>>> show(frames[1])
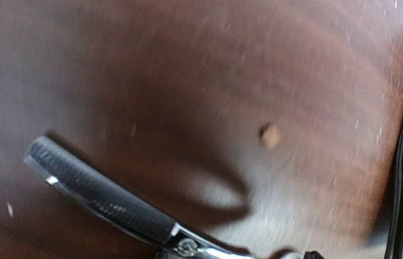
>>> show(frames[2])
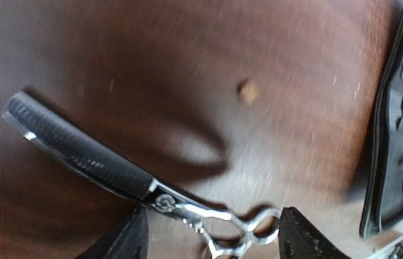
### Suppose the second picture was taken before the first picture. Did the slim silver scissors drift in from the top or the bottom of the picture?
The top.

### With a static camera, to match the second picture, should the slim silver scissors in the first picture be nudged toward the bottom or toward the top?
Toward the top.

